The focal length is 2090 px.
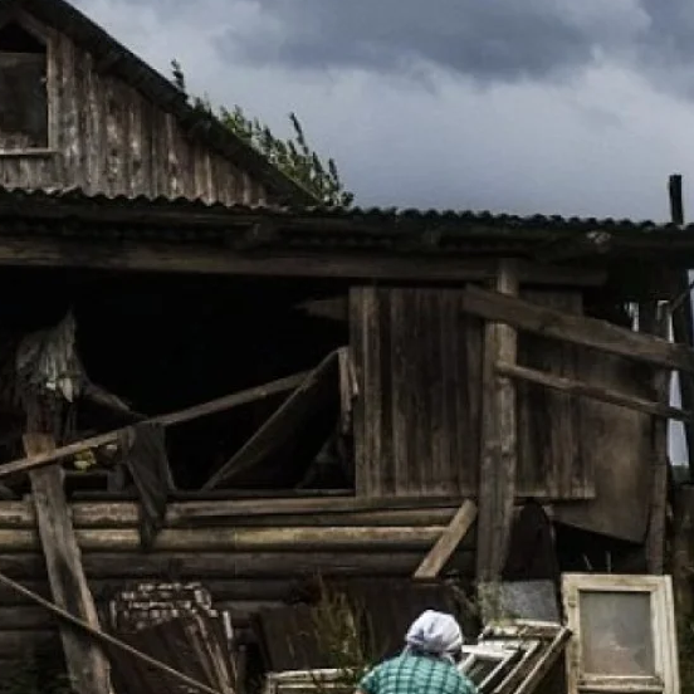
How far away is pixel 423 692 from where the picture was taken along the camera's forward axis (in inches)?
333

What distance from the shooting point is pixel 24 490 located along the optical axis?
15613 mm

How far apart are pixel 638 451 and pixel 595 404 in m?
0.55

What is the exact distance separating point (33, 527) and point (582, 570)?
4.70 m

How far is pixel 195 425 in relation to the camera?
725 inches

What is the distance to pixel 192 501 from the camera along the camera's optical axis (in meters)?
15.8

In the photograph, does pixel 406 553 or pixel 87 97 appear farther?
pixel 87 97

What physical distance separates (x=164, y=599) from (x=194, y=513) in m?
0.75

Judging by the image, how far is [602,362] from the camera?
1697 cm

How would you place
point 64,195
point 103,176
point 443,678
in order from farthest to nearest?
point 103,176
point 64,195
point 443,678

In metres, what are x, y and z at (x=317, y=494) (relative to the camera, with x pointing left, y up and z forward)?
(0.23, -1.14, 16.14)

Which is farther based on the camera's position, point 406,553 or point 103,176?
point 103,176

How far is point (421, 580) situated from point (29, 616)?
3.02m

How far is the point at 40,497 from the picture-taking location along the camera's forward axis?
50.1 feet

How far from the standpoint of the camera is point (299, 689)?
1213 cm

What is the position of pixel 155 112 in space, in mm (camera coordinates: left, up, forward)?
(2056, 2510, 22434)

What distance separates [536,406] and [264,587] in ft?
8.80

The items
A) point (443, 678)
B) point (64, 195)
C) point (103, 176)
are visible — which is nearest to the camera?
point (443, 678)

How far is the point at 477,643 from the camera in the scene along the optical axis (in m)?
11.6

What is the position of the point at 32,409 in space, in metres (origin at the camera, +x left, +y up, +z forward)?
(2.40, -0.47, 15.80)

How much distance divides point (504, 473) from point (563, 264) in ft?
5.81

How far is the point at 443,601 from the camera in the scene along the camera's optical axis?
51.7 ft

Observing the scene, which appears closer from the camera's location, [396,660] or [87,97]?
[396,660]
